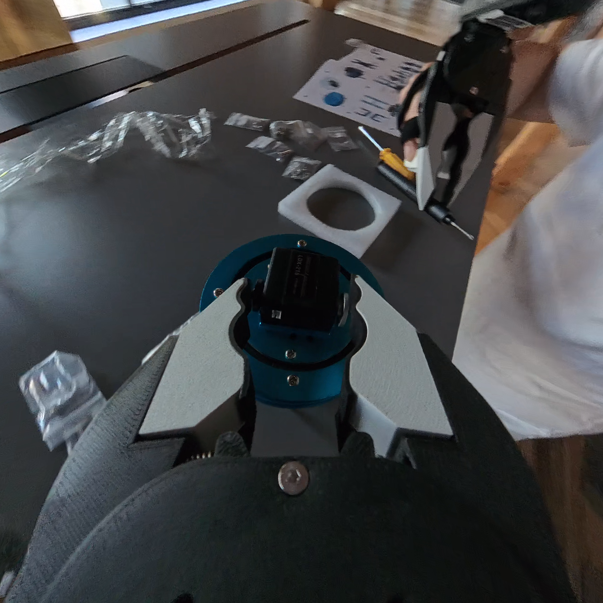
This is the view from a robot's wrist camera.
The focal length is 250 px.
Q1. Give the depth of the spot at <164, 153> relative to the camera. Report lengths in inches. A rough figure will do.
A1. 13 in

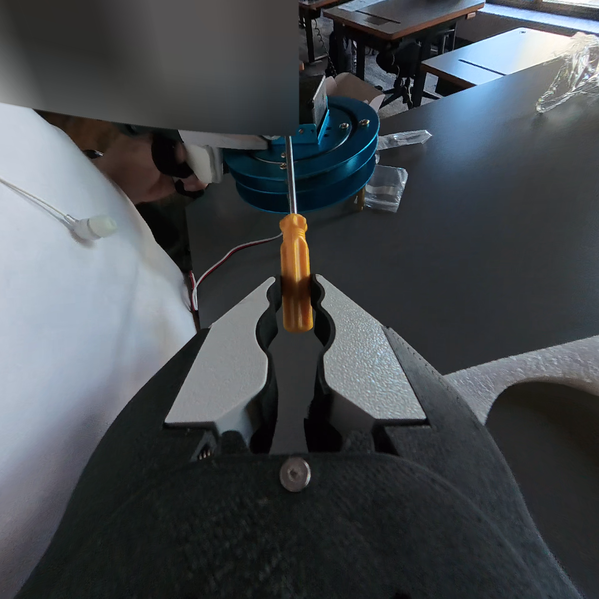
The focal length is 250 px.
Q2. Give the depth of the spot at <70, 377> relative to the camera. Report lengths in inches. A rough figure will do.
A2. 5 in

